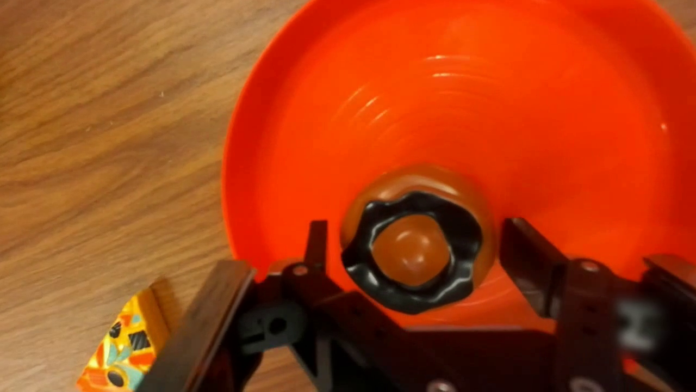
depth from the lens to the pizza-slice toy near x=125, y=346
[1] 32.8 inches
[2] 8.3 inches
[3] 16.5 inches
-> 2
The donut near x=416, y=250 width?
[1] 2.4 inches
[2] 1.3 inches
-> 1
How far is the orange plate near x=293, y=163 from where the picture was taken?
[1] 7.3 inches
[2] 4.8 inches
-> 1
